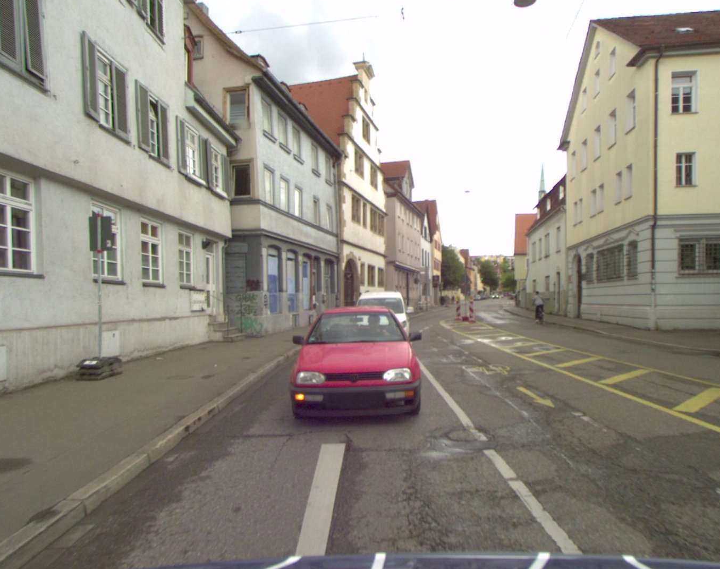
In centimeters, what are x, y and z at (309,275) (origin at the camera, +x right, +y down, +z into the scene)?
(-238, -39, 2354)

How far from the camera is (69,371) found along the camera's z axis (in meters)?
8.92

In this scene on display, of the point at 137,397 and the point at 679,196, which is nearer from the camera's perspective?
the point at 137,397

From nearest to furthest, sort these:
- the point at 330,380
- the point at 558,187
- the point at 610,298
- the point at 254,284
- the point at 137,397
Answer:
the point at 330,380, the point at 137,397, the point at 254,284, the point at 610,298, the point at 558,187

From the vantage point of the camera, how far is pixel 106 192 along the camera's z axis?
1007 centimetres

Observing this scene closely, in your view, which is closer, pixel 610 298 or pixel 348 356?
pixel 348 356

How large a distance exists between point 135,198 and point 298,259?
35.2 ft

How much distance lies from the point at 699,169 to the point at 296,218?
1623cm

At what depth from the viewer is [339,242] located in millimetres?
27677

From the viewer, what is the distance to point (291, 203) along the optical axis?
2119 cm

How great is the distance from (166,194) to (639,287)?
18.2 meters

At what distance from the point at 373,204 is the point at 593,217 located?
47.5 ft

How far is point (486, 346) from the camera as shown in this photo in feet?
47.7

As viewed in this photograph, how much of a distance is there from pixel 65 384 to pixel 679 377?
1127 centimetres

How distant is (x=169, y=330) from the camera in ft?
42.3

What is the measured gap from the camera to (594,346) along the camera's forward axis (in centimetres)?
1438

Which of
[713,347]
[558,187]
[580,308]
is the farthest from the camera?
[558,187]

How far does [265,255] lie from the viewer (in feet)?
59.6

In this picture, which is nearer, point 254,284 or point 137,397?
point 137,397

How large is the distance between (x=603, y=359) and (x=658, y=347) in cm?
413

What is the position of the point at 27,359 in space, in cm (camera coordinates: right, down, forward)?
(-530, 122, 795)

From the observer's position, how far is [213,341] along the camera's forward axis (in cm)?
1569

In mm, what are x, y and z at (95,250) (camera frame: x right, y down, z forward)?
(-4695, -585, 8927)
